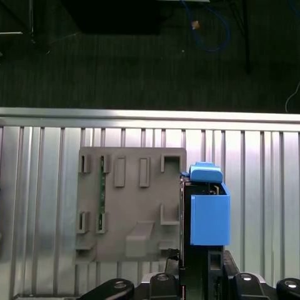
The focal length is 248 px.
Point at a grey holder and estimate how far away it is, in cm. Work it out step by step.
Position in the image: (130, 200)
Edge pixels: (130, 261), (131, 147)
Apparent size = √((131 − 130)² + (261 − 147)²) = 114 px
Real size ≈ 21.5 cm
Depth = focal length × real size / apparent size = 248 × 21.5 / 114 = 46.8 cm
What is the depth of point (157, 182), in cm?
47.3
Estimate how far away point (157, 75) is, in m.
1.31
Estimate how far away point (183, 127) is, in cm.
49.0
